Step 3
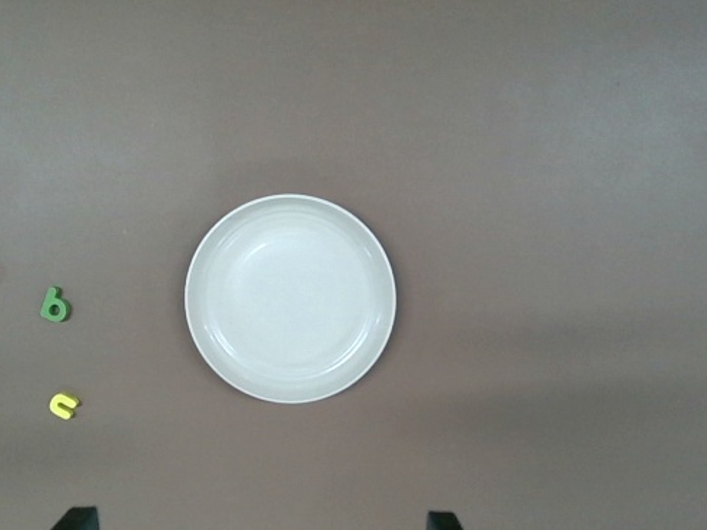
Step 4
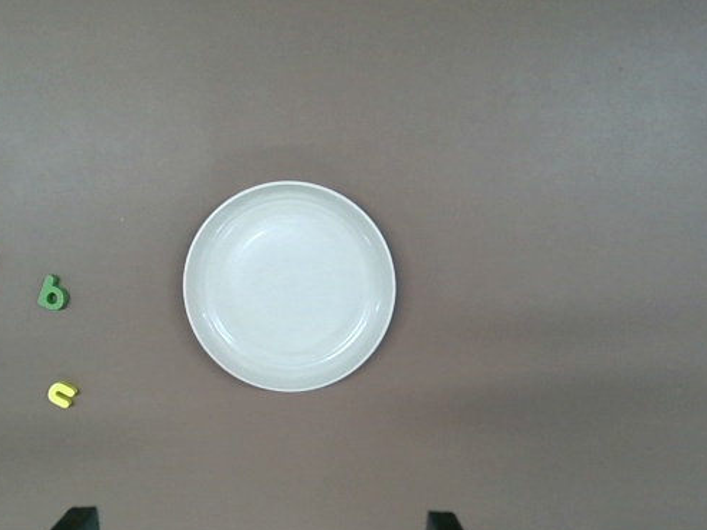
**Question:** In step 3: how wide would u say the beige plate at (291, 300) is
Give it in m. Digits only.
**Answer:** 0.200

